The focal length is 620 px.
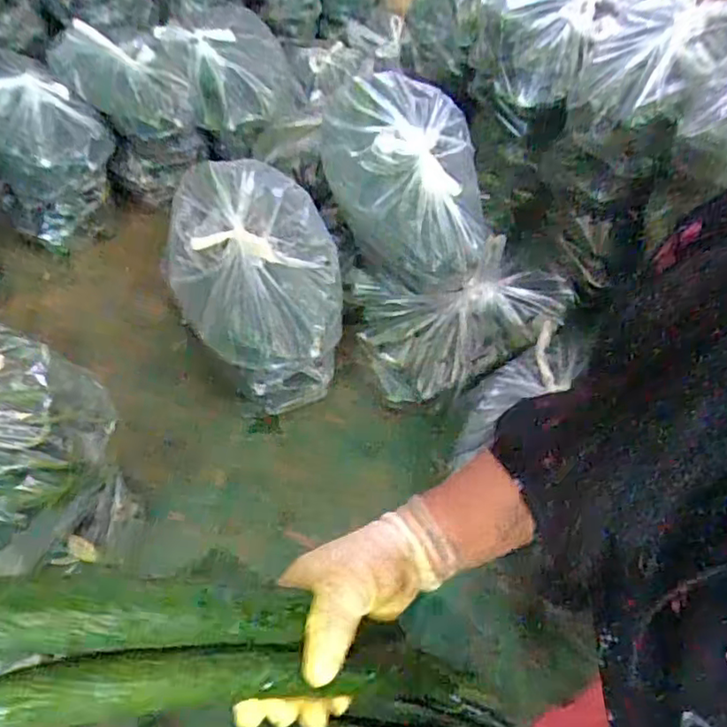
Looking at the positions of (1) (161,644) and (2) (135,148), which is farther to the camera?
(2) (135,148)

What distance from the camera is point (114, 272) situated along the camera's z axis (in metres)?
1.124

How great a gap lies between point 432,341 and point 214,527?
41.4 cm

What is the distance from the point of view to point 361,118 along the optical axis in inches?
34.07

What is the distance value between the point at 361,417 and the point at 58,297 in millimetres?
577

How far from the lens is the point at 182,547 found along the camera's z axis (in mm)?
797

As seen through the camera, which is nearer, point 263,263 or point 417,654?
point 417,654

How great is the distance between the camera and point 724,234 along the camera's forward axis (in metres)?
0.733

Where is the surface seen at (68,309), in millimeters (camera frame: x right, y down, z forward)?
(-508, -94, 1059)

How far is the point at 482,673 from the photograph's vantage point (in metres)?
0.712

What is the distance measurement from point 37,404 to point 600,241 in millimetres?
789

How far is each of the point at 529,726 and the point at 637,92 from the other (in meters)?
0.772

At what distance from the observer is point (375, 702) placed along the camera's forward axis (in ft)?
2.300

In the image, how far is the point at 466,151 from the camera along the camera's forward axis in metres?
0.931

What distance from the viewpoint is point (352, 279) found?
92.9 cm

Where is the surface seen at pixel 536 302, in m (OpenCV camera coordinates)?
(0.270, -0.096, 0.961)

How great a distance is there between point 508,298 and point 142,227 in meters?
0.672

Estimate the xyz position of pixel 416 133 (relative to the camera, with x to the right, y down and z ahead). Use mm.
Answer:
(75, -327, 872)

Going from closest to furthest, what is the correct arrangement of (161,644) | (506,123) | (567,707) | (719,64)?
(161,644) < (567,707) < (719,64) < (506,123)

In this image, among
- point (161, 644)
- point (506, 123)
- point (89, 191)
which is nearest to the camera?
point (161, 644)

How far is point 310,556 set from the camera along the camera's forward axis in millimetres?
424

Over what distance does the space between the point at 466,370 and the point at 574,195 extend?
315 millimetres

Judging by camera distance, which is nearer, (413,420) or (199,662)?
(199,662)
